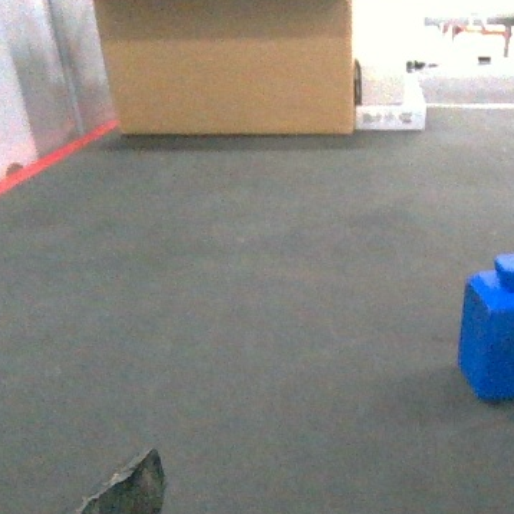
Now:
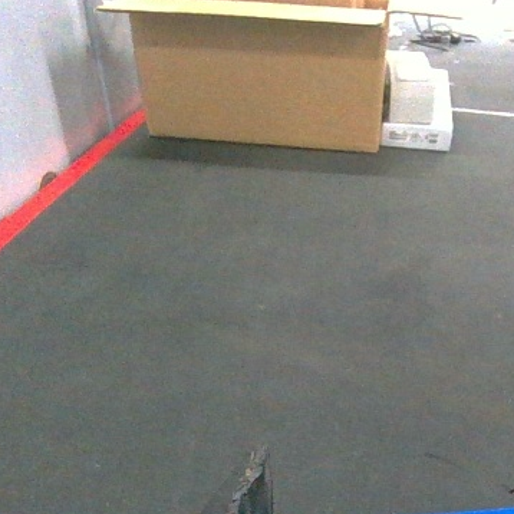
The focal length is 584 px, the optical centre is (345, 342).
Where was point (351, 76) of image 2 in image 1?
[319, 55]
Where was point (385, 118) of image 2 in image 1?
[358, 101]
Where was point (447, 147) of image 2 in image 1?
[421, 126]
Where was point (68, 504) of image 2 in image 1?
[22, 403]
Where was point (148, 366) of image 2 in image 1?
[118, 291]
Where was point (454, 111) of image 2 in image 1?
[425, 104]
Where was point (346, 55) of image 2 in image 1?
[313, 33]
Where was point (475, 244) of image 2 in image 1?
[461, 188]
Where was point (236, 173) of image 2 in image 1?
[209, 153]
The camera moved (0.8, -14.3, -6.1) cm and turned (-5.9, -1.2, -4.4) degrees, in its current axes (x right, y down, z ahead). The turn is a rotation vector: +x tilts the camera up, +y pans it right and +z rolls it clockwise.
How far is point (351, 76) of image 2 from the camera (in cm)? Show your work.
Match in image 1: (319, 55)
Lens distortion: small
Corrected for the turn = (319, 55) rotated by (5.9, 1.2, 4.4) degrees = (356, -25)
Parallax in y = -25 - 76 = -101 px
Pixels from centre = -25 - 342 = -367 px
Depth = (focal length * move down - pixels from centre * move ahead) / parallax = (584 * (-14.3) - (-367) * (-6.1)) / (-101) = (-8351.2 - 2238.7) / (-101) = -10589.9 / (-101) = 104.9 cm
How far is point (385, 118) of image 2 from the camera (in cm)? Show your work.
Match in image 1: (358, 101)
Lens distortion: small
Corrected for the turn = (358, 101) rotated by (5.9, 1.2, 4.4) degrees = (393, 29)
Parallax in y = 29 - 118 = -89 px
Pixels from centre = 29 - 342 = -313 px
Depth = (focal length * move down - pixels from centre * move ahead) / parallax = (584 * (-14.3) - (-313) * (-6.1)) / (-89) = (-8351.2 - 1909.3) / (-89) = -10260.5 / (-89) = 115.3 cm
